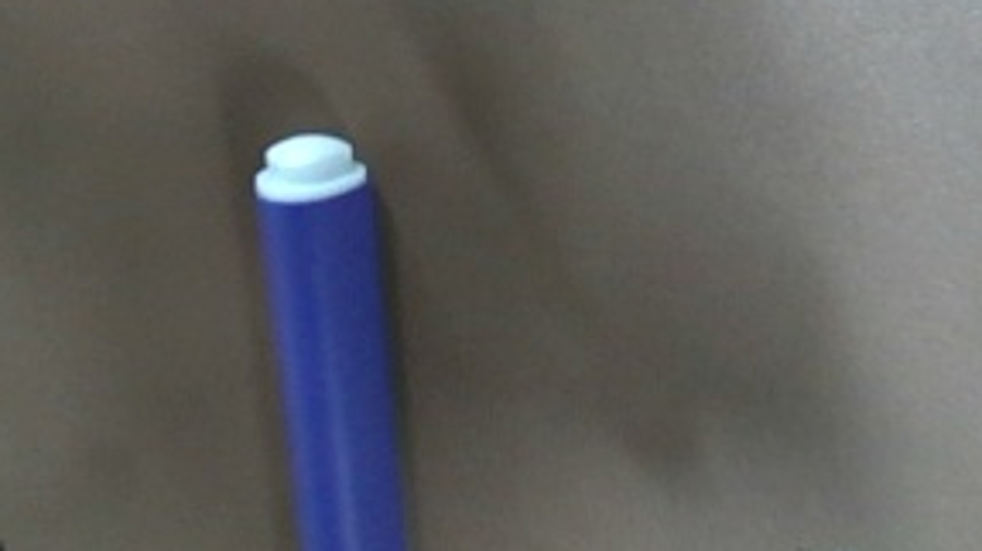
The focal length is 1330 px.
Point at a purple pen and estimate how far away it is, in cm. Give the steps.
Pixel: (337, 525)
Opposite edges: (296, 517), (404, 505)
Size in pixels = sqrt((404 - 296)**2 + (517 - 505)**2) = 109 px
True size ~ 1.6 cm
Depth = focal length * true size / size in pixels = 1330 * 1.6 / 109 = 19.5 cm
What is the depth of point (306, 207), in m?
0.179
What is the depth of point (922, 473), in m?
0.189
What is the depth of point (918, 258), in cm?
18.2
